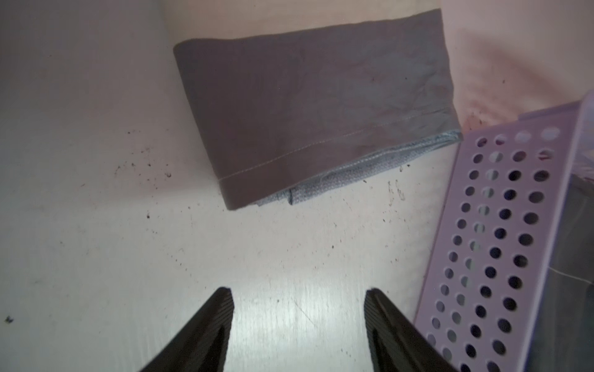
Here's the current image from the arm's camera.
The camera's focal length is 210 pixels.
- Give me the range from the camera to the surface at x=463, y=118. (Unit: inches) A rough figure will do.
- 8 inches
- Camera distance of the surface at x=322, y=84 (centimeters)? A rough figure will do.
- 15 centimeters
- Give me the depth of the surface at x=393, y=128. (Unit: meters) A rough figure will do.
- 0.16 meters
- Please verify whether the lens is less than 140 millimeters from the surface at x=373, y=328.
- yes
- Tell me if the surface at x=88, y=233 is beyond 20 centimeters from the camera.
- no
